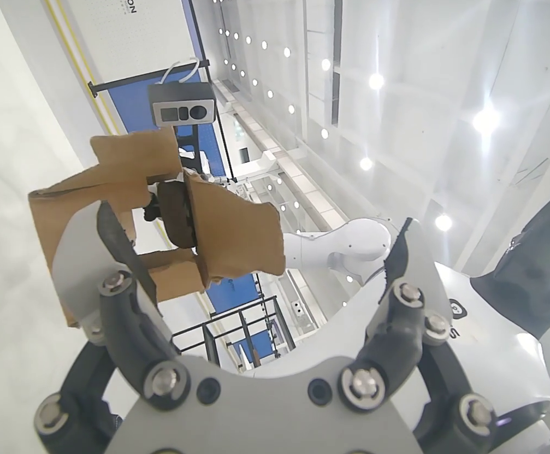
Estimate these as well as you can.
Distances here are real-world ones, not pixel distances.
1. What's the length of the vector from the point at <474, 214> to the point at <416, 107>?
1.84 m.
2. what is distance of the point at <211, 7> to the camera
6.21 m.
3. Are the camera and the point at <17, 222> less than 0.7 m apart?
Yes.
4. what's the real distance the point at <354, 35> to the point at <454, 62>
1.84 m.
